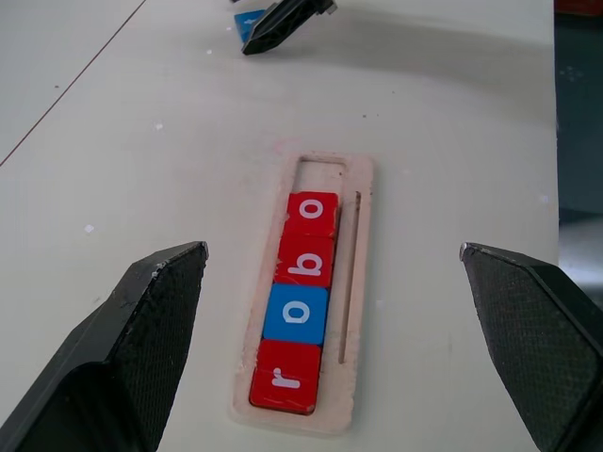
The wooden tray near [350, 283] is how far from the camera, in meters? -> 0.211 meters or so.
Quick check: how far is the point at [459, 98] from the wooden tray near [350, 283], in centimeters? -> Roughly 17.5 centimeters.
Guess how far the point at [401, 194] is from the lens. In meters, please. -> Estimated at 0.241 meters.
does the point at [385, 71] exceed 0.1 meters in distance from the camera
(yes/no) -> yes
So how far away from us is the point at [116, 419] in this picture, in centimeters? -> Roughly 6.1 centimeters.
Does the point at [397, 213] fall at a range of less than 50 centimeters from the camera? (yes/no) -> yes
